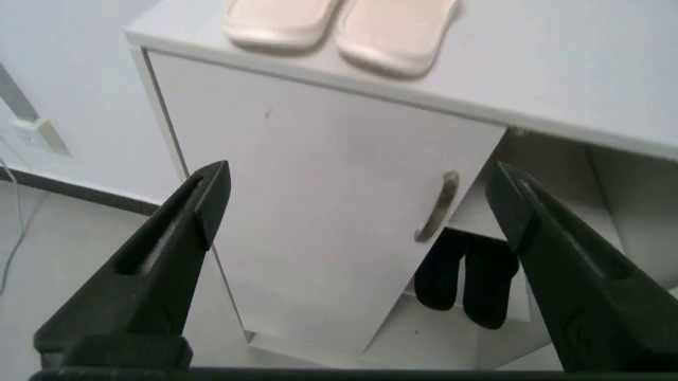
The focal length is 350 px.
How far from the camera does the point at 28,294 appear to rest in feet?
2.586

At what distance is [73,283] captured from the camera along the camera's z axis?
31.70 inches

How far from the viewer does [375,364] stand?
63.6 cm

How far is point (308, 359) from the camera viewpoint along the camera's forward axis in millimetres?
711

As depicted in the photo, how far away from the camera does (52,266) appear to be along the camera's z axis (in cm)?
82.9

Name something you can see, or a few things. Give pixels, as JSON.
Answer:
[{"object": "black slippers", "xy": [474, 277]}]

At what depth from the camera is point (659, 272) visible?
336mm

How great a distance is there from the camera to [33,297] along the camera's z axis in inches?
30.87

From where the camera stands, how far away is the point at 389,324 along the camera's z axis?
0.675 metres
